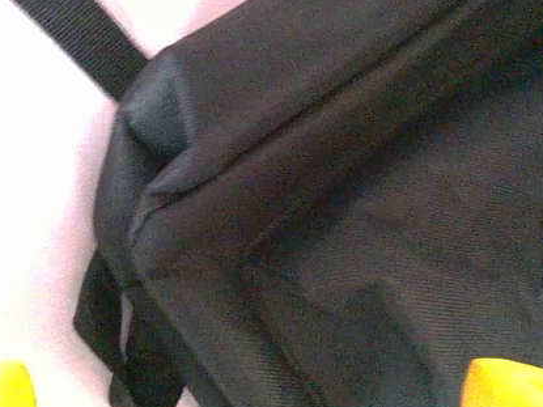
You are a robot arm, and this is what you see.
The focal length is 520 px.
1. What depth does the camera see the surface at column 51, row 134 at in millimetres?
197
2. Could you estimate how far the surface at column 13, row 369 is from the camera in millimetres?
86
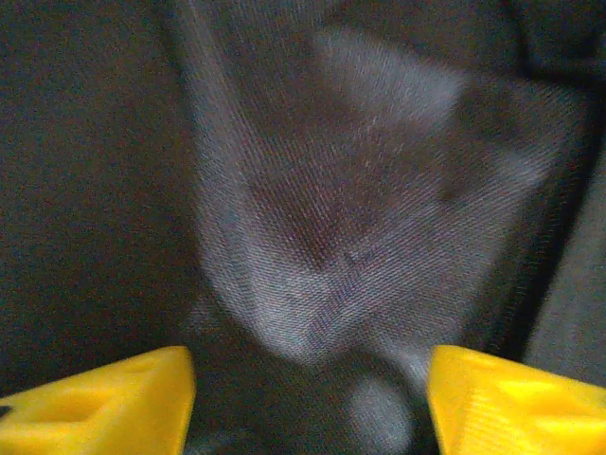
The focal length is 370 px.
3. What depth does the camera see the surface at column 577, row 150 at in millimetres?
118
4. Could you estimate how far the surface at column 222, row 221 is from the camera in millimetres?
111
